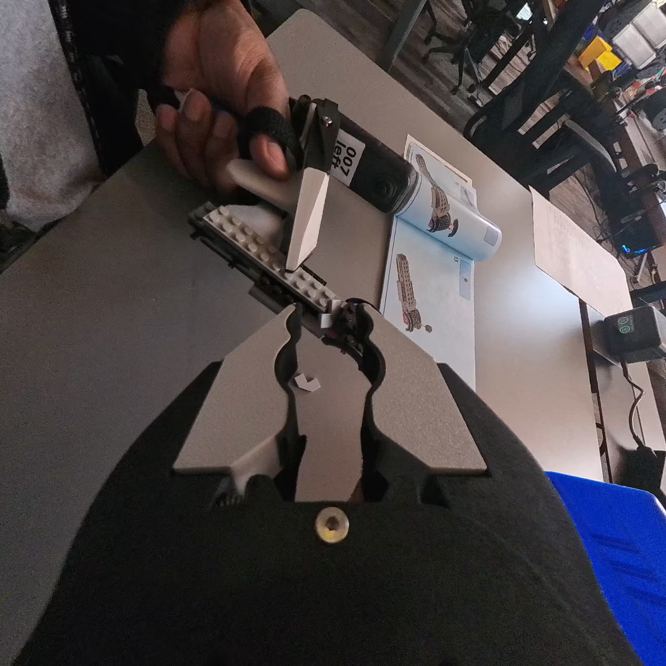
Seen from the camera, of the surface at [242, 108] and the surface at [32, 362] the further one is the surface at [242, 108].
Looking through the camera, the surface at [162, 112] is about 7 in away.
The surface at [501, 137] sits 40 in from the camera.
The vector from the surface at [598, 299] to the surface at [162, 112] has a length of 26 in.
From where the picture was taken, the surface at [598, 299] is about 19 in away.
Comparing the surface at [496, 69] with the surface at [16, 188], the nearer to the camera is the surface at [16, 188].
